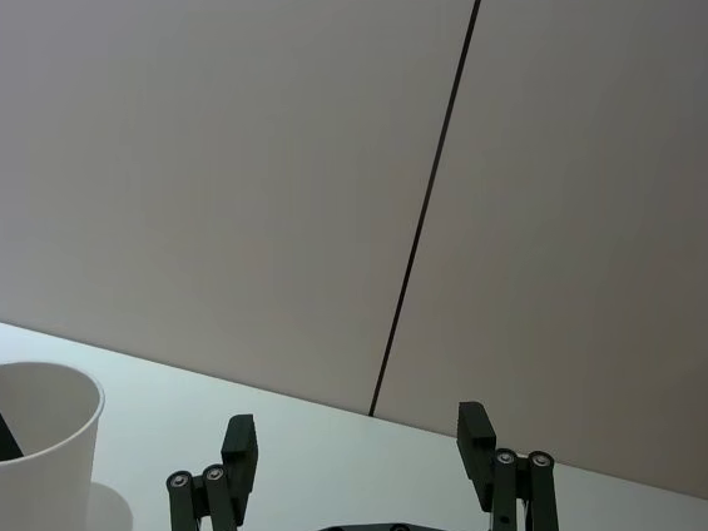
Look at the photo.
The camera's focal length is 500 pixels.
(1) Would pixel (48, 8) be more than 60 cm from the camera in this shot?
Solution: Nope
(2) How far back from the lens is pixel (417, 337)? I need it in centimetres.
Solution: 45.8 cm
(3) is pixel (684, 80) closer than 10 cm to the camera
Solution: Nope
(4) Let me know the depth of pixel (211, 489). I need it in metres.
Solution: 0.135 m
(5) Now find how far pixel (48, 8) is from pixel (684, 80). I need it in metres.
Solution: 0.494 m
